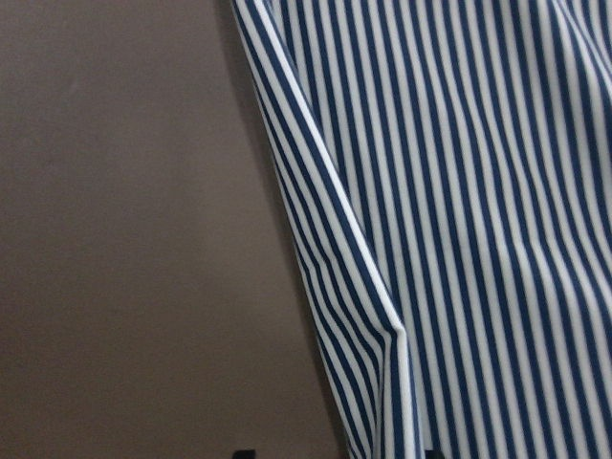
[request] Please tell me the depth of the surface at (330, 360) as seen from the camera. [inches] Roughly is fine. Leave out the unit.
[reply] 7
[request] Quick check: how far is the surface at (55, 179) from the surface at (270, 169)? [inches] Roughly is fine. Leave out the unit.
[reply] 4
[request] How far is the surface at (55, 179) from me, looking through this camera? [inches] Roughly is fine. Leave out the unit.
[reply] 7
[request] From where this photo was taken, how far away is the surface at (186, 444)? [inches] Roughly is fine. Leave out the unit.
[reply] 7
